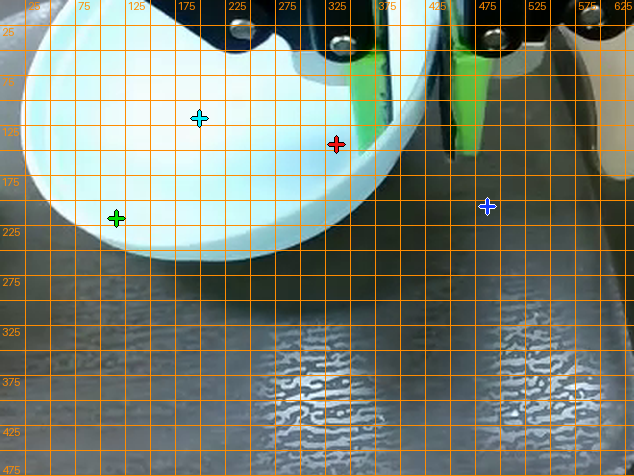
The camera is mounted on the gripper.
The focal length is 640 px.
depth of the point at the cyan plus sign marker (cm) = 18.7
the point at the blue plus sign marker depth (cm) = 18.2
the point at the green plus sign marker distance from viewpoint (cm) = 17.0
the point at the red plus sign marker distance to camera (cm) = 17.5
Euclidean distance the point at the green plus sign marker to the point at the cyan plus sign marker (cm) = 4.0
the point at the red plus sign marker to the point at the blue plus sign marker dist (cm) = 4.8
